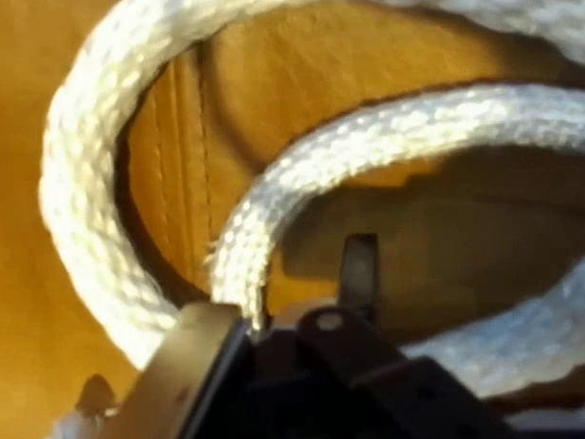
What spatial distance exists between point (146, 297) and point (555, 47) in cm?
11.8

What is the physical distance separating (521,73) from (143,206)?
0.331 ft

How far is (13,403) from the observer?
220 mm

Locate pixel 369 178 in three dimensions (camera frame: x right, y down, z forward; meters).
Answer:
(0.019, -0.010, 0.171)

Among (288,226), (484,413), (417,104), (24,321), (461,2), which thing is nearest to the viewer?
(484,413)

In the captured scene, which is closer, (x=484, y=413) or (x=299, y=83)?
(x=484, y=413)

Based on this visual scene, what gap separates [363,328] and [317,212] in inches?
2.44

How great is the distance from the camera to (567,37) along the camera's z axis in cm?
13.0

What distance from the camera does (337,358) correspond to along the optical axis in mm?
113

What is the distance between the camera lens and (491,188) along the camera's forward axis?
164 mm

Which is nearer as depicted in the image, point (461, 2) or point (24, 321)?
point (461, 2)

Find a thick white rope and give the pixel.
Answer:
[76,166]

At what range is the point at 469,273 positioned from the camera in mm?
173

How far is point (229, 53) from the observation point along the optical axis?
0.168 metres

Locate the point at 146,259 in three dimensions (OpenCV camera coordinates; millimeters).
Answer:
(-38, 10, 195)

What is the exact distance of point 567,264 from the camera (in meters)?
0.167

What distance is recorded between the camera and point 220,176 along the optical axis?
0.181 meters

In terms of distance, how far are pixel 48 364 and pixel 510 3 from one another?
16.1 centimetres
